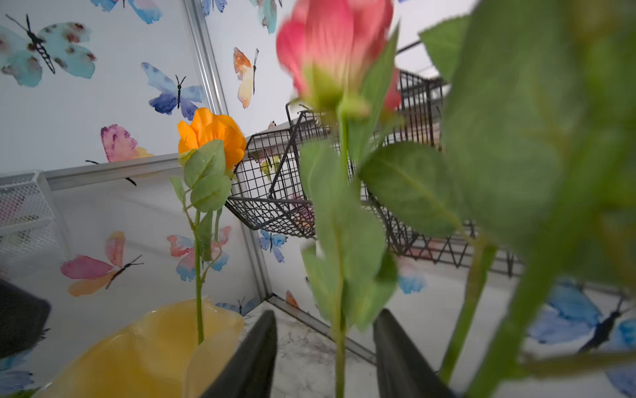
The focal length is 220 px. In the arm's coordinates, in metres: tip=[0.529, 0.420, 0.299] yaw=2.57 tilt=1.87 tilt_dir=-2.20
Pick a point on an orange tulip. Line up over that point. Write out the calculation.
Orange tulip: pixel (210, 126)
Going straight down, the gripper lands at: (321, 324)
Error right in the image ≈ -0.109 m
Error up in the image ≈ 0.180 m
Image right, in the arm's axes = (cos(yaw), sin(yaw)) = (cos(2.57), sin(2.57)) = (-0.841, 0.541)
Image up, in the arm's axes = (-sin(yaw), cos(yaw)) = (-0.541, -0.841)
Move = error right · image right + error up · image up = -0.109 · (-0.841, 0.541) + 0.180 · (-0.541, -0.841) = (-0.006, -0.210) m
Goal = tip + move = (0.529, 0.420) + (-0.006, -0.210) = (0.523, 0.210) m
Length of the move = √((-0.006)² + (-0.210)²) = 0.210 m
Lined up to begin with (within 0.02 m)? 0.210 ≥ 0.02, so no
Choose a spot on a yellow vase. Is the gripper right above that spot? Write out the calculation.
Yellow vase: pixel (135, 364)
Going straight down, the gripper lands at: (321, 324)
Error right in the image ≈ -0.189 m
Error up in the image ≈ 0.094 m (measured in the arm's xy plane; from this camera angle, the point appears below the landing spot)
Image right, in the arm's axes = (cos(yaw), sin(yaw)) = (cos(2.57), sin(2.57)) = (-0.841, 0.541)
Image up, in the arm's axes = (-sin(yaw), cos(yaw)) = (-0.541, -0.841)
Move = error right · image right + error up · image up = -0.189 · (-0.841, 0.541) + 0.094 · (-0.541, -0.841) = (0.108, -0.181) m
Goal = tip + move = (0.529, 0.420) + (0.108, -0.181) = (0.637, 0.239) m
Length of the move = √(0.108² + (-0.181)²) = 0.211 m
Lined up (within 0.02 m)? 0.211 ≥ 0.02, so no
